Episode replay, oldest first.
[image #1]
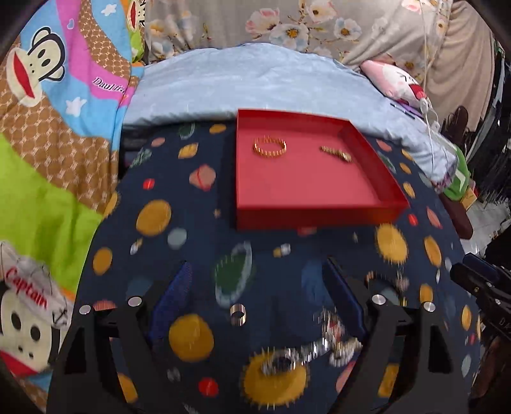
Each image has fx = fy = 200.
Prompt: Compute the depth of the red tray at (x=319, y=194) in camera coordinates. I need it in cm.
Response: 28.3 cm

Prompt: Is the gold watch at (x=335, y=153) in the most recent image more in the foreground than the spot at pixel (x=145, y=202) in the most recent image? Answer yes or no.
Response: no

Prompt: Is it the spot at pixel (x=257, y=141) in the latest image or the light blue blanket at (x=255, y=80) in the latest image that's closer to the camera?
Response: the spot at pixel (x=257, y=141) in the latest image

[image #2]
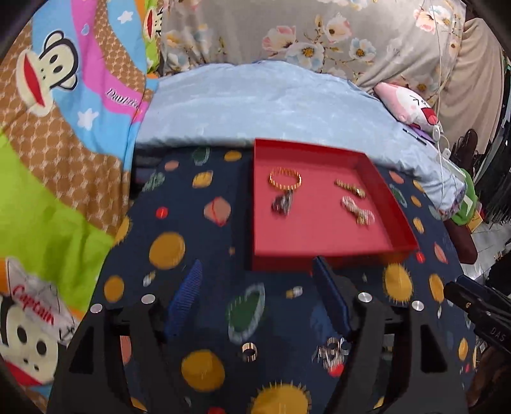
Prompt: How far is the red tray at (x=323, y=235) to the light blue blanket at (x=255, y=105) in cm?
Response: 41.3 cm

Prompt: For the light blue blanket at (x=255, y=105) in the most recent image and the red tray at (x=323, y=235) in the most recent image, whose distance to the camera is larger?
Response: the light blue blanket

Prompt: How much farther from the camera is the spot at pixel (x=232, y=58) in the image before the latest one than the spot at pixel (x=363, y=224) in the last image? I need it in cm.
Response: 42.5 cm

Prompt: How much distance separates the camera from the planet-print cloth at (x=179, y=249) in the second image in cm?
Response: 24.3 cm

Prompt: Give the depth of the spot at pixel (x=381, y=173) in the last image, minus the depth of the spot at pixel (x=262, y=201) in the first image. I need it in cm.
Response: 13.9 cm

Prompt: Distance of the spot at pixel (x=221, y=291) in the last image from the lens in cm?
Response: 21.1 cm

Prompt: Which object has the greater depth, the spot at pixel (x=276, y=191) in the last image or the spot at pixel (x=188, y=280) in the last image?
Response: the spot at pixel (x=276, y=191) in the last image

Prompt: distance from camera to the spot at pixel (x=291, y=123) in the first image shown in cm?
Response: 36.8 cm

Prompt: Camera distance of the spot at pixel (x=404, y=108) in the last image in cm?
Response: 68.9 cm

